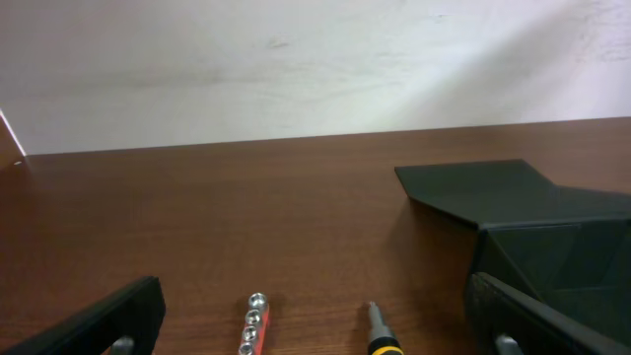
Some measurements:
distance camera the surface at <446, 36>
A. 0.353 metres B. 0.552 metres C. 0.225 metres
B. 0.552 metres

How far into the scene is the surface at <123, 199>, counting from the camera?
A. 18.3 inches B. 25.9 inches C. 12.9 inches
A. 18.3 inches

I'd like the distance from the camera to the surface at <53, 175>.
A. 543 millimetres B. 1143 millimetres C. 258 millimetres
A. 543 millimetres

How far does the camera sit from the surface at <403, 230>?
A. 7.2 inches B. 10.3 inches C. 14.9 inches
C. 14.9 inches

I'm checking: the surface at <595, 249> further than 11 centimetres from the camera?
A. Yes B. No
A. Yes

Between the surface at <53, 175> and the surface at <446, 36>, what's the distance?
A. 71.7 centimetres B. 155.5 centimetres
A. 71.7 centimetres

